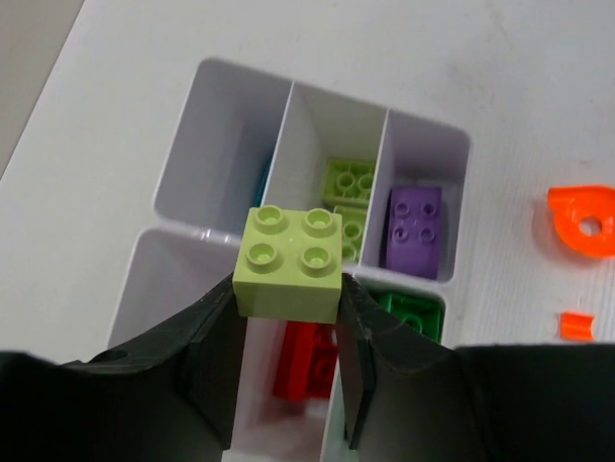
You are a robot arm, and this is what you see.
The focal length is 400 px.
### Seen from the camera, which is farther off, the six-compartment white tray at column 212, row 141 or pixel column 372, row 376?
The six-compartment white tray at column 212, row 141 is the more distant one.

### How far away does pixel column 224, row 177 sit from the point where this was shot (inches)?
Its depth is about 9.7 in.

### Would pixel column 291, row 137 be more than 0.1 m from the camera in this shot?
yes

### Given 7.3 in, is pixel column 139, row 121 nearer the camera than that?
no

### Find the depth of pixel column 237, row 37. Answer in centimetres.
About 39.2 cm.

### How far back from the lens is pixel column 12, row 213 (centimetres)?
I'd estimate 40.4 cm.

